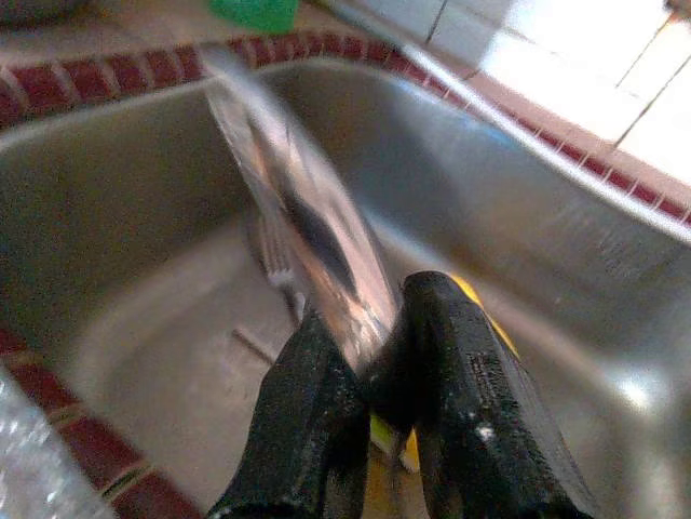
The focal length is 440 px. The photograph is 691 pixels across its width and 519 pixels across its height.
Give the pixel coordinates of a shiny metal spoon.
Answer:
[303,216]

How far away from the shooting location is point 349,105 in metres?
0.343

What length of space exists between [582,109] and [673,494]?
11.44 inches

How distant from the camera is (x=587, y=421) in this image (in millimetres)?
335

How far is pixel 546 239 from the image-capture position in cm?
33.7

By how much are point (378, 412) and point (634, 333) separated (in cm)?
34.6

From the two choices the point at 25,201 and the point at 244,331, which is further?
the point at 244,331

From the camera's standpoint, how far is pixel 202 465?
24.2 cm

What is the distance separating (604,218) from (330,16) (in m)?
0.264

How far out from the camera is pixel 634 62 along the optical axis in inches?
13.06

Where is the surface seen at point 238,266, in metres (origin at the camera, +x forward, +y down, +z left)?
(0.327, 0.010, 0.080)

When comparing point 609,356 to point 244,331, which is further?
point 609,356

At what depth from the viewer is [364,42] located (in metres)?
0.344

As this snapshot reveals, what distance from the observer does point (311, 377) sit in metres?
0.063

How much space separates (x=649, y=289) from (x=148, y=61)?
0.356 meters

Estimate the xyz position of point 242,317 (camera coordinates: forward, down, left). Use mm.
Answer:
(305, 45, 71)

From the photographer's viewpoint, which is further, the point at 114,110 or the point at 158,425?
the point at 158,425

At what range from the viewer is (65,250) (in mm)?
208
